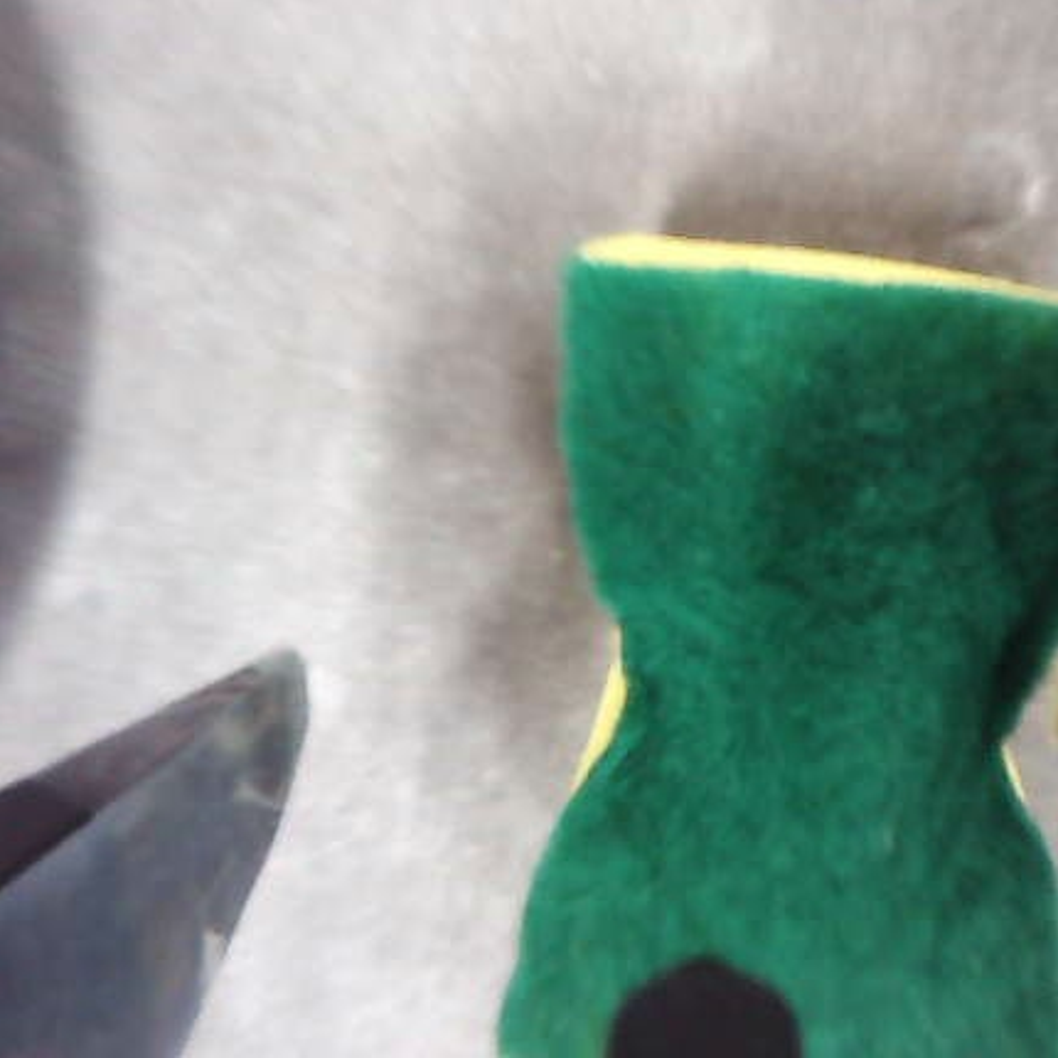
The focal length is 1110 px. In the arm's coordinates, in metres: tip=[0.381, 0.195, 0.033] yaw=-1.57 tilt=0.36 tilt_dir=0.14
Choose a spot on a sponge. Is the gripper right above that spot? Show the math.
Sponge: at (852, 618)
Going straight down, the gripper lands at: (685, 678)
Offset right in the picture ≈ 0.018 m
Offset up in the picture ≈ 0.010 m
Picture right, in the arm's axes = (cos(yaw), sin(yaw)) = (cos(-1.57), sin(-1.57)) = (0.001, -1.000)
Picture up, in the arm's axes = (-sin(yaw), cos(yaw)) = (1.000, 0.001)
Move = offset right * picture right + offset up * picture up = 0.018 * (0.001, -1.000) + 0.010 * (1.000, 0.001) = (0.010, -0.018) m
Goal = tip + move = (0.381, 0.195) + (0.010, -0.018) = (0.391, 0.177) m
Distance to move = sqrt(0.010^2 + (-0.018)^2) = 0.021 m
Lined up (within 0.02 m)? 0.021 >= 0.02, so no
